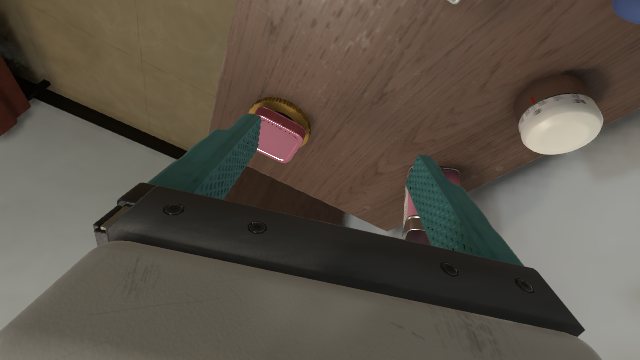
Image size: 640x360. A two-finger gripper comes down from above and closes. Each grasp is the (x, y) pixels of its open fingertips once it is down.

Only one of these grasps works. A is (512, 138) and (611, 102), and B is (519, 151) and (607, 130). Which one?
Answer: A

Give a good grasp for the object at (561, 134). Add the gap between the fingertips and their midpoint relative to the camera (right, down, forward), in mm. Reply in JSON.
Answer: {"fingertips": [[506, 132], [610, 95]], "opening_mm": 84, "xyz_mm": [239, -66, 283]}

